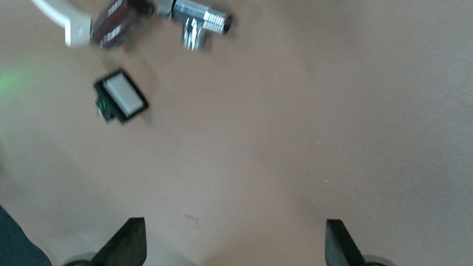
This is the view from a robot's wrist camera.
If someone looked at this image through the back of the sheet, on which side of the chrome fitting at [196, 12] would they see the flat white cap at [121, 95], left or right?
Right
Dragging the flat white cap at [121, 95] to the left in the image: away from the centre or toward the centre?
Away from the centre
